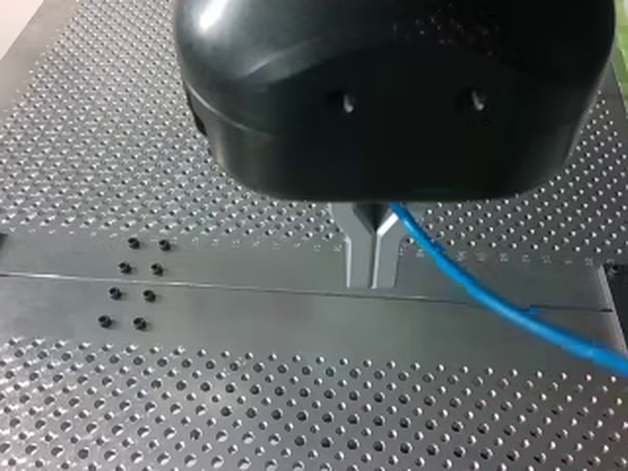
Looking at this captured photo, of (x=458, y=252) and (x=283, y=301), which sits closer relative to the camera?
(x=283, y=301)

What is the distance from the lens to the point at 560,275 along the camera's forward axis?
55.3cm

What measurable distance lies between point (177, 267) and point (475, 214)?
301 mm

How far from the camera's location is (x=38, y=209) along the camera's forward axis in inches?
24.07

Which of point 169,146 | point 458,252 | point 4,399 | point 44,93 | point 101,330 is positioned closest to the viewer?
point 4,399

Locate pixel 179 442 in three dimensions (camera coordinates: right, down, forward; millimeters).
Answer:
(-101, 156, 449)

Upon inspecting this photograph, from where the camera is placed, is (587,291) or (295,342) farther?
(587,291)

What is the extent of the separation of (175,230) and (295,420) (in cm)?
23.3

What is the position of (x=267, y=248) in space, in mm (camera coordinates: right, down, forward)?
(-45, 12, 576)

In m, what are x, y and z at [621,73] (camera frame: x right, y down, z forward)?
(0.395, -0.208, 0.770)

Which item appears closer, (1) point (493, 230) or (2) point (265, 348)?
(2) point (265, 348)

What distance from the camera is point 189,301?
535 mm

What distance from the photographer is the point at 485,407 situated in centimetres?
46.6

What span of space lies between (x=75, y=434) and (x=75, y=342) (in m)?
0.084

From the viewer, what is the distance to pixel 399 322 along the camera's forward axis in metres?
0.519

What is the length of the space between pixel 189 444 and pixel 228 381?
0.058 meters

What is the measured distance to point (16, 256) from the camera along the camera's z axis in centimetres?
57.0

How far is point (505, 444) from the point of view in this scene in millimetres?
446

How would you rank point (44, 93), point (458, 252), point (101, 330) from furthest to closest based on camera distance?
point (44, 93), point (458, 252), point (101, 330)

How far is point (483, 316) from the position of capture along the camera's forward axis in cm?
52.3

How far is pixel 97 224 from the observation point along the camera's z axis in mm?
597

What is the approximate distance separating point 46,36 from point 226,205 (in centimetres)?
42.0

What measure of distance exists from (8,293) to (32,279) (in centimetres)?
2.3
